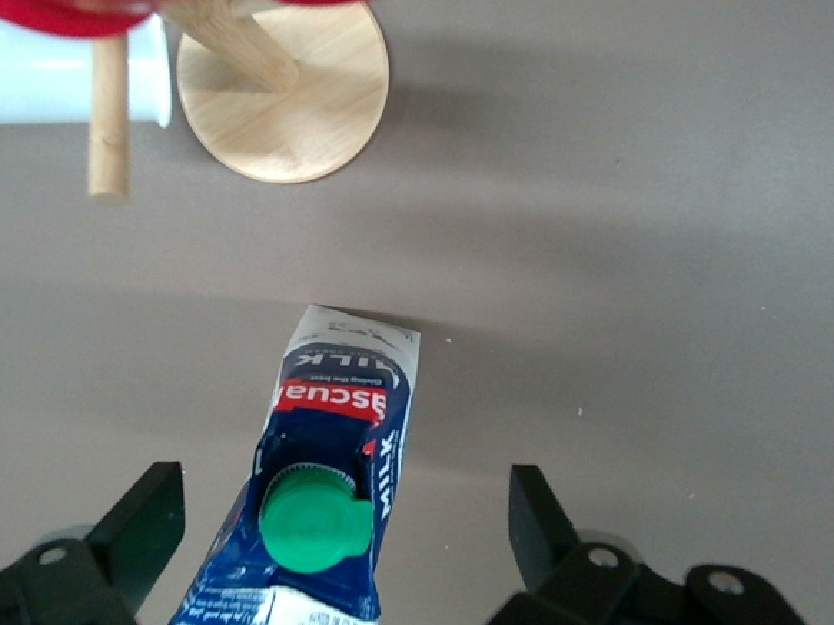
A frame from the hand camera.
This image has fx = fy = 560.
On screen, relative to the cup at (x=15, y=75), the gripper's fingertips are lower.
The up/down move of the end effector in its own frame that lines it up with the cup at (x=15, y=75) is 5.1 inches up.
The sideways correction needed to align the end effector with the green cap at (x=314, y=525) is 0.4 inches to the left.
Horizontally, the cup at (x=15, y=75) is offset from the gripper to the left.
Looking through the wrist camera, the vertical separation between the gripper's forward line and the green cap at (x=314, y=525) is 0.4 inches down.
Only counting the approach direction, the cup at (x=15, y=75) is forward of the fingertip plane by 1.0 inches.
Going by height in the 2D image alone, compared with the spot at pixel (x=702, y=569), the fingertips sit higher.
